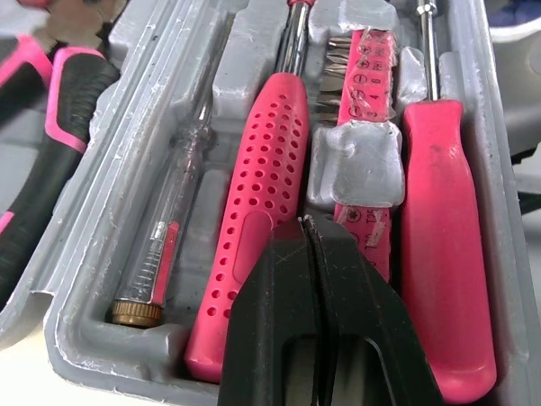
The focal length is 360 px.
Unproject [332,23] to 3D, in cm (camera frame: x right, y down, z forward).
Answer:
(2.4, -6.9, 13.5)

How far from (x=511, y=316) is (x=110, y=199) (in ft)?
0.358

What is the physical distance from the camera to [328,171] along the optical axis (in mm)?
108

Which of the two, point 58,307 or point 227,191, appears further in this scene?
point 227,191

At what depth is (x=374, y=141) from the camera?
0.110m

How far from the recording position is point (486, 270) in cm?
9.5

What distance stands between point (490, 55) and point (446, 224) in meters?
0.077

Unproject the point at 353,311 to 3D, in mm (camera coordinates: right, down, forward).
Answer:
(14, 18, 60)

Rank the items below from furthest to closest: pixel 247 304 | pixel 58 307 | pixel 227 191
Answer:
1. pixel 227 191
2. pixel 58 307
3. pixel 247 304

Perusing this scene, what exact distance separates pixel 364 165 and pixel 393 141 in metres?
0.013

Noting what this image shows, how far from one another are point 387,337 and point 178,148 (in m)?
0.086

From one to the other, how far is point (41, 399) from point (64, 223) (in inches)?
1.71

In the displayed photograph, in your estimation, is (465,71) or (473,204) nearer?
(473,204)

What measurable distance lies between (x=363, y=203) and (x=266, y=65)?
0.211 feet

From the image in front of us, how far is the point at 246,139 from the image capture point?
0.354ft

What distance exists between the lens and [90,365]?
82mm

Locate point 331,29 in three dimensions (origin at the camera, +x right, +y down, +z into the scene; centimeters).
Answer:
(2.3, -6.7, 13.4)

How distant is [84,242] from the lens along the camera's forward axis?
93mm

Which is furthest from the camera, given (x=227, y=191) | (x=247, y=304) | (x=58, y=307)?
(x=227, y=191)

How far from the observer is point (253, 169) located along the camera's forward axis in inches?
3.99

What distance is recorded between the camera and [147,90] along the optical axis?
0.389 feet

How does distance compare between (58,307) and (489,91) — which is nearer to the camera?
(58,307)

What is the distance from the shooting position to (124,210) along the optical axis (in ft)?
0.326
